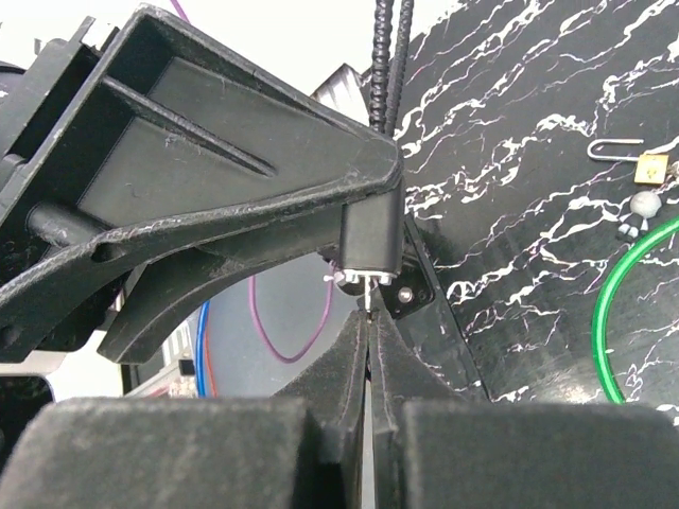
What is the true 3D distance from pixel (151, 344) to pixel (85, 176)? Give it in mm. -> 74mm
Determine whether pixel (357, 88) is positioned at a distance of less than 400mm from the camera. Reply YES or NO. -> NO
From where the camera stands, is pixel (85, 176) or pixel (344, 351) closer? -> pixel (344, 351)
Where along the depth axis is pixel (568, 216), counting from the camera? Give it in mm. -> 486mm
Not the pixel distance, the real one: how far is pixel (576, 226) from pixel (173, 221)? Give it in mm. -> 467mm
